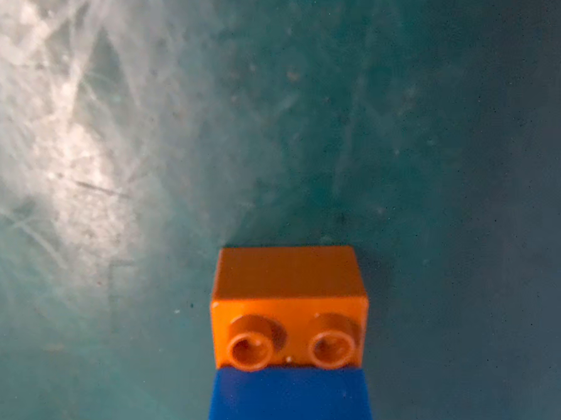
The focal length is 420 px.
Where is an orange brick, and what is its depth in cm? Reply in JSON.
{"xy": [291, 301], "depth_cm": 8.5}
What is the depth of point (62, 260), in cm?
9.9
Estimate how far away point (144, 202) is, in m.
0.09
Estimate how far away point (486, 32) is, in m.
0.08
